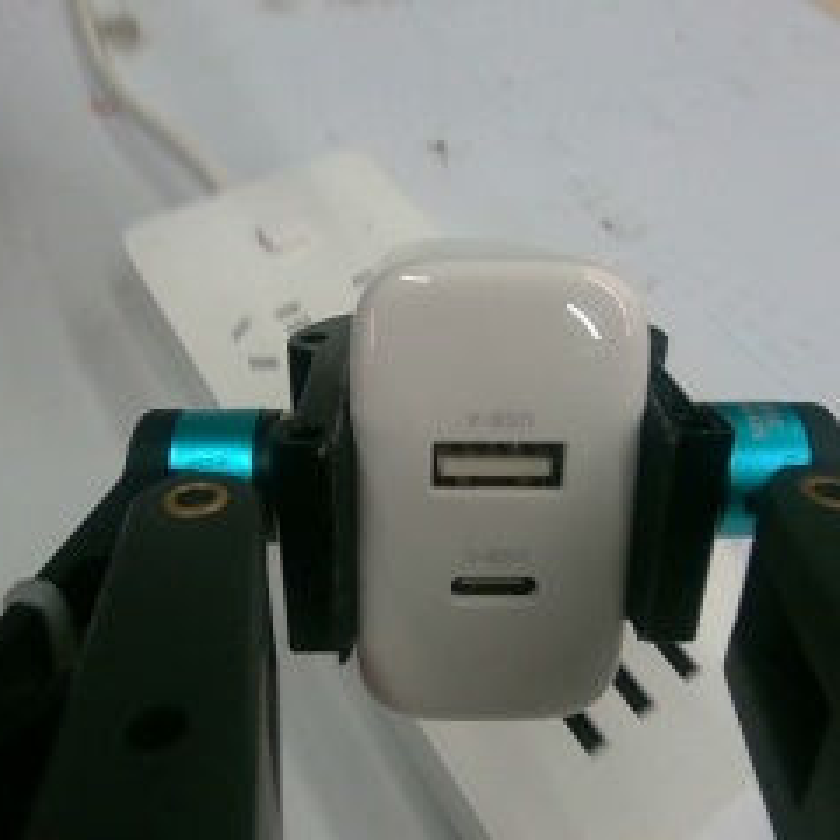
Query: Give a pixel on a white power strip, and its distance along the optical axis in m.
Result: (243,278), 0.223 m
